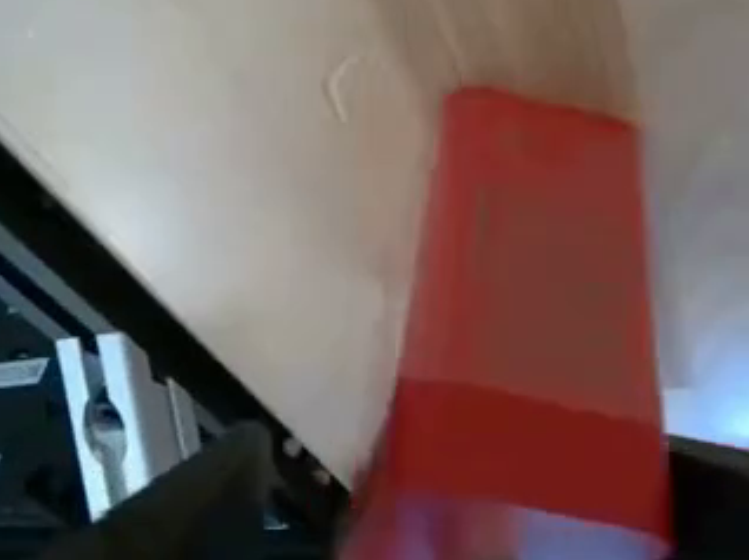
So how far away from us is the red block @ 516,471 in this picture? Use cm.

7.4

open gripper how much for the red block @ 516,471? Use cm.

2.7

